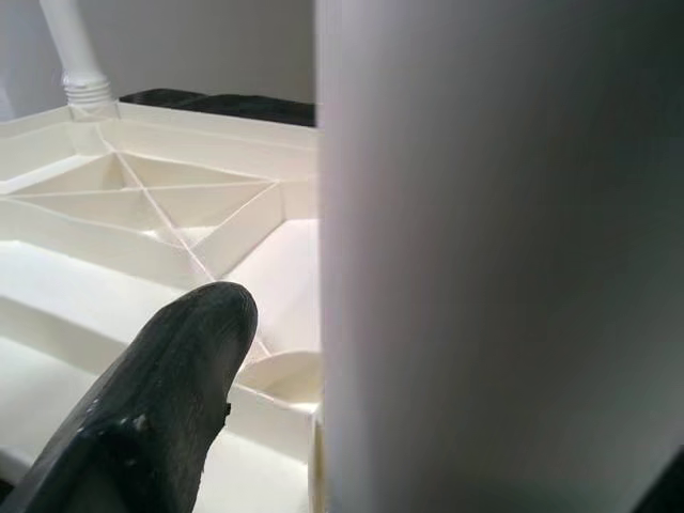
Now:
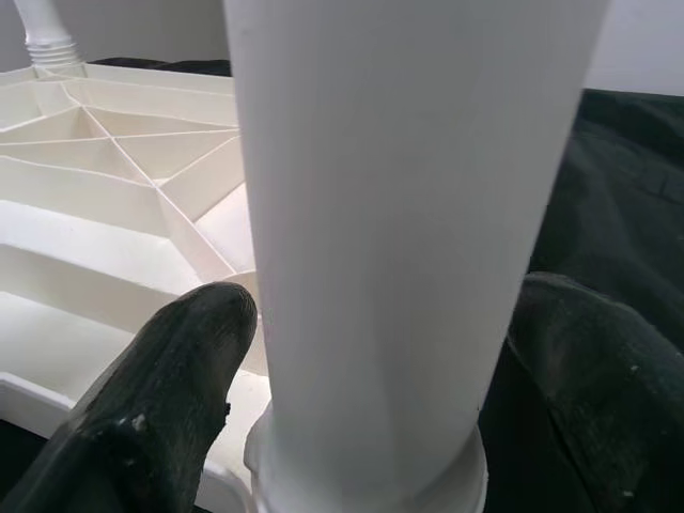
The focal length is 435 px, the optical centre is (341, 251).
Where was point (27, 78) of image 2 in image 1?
[63, 119]
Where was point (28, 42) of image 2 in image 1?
[65, 82]
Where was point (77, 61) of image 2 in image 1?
[111, 100]
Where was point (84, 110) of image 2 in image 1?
[118, 156]
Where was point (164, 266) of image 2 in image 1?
hidden
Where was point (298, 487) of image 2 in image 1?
out of view
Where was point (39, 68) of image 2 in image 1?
[74, 108]
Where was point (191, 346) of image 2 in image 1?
on the gripper
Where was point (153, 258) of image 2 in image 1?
hidden
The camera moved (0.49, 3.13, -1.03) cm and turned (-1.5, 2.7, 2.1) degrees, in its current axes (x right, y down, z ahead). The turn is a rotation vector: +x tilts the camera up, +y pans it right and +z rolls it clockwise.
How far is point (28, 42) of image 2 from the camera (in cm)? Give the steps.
Same point in image 1: (65, 82)
Lens distortion: small
Without the rotation = (65, 82) rotated by (1.5, -2.7, -2.1) degrees = (26, 74)
Disparity in y = 74 − 42 = 32 px
Pixels from centre = 74 − 251 = -177 px
Depth = (focal length × move down − pixels from centre × move ahead) / disparity = (435 × 3.13 − (-177) × (-1.03)) / 32 = (1361.55 − 182.31) / 32 = 1179.24 / 32 = 36.9 cm
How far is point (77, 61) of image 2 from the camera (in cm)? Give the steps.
Same point in image 1: (111, 100)
Lens distortion: small
Without the rotation = (111, 100) rotated by (1.5, -2.7, -2.1) degrees = (76, 92)
Disparity in y = 92 − 61 = 31 px
Pixels from centre = 92 − 251 = -159 px
Depth = (focal length × move down − pixels from centre × move ahead) / disparity = (435 × 3.13 − (-159) × (-1.03)) / 31 = (1361.55 − 163.77) / 31 = 1197.78 / 31 = 38.6 cm
